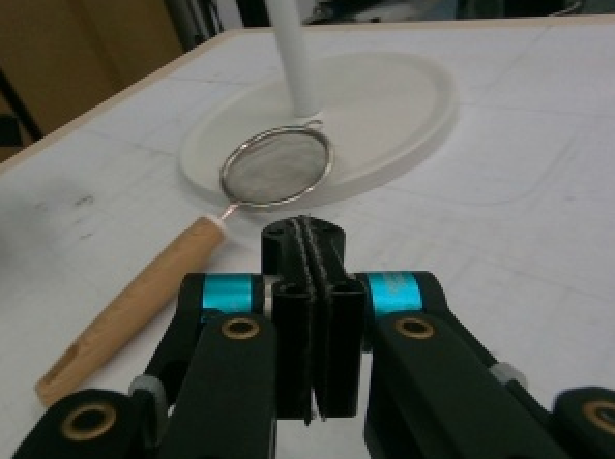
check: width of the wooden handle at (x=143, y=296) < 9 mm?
no
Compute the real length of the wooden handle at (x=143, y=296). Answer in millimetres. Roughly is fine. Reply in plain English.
It comes to about 121 mm.
